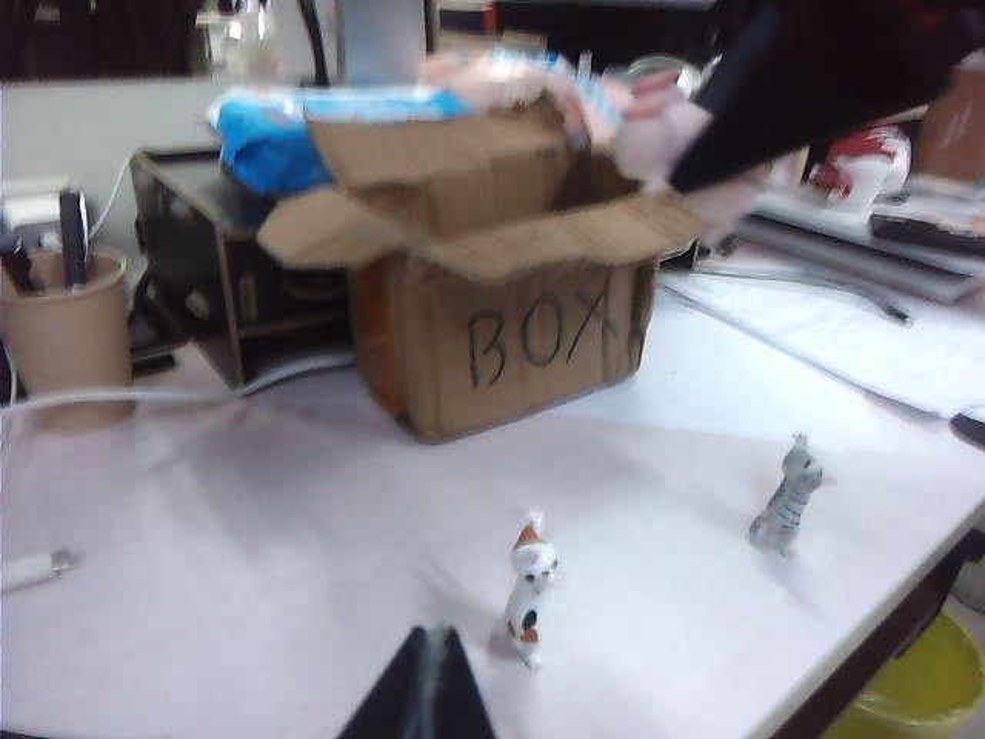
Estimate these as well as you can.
Operator: Along the line the hand is pointing, how far ahead of the fingertips does the paper box at (497,247) lie (m)? Roughly is fine.
Robot: 0.27 metres.
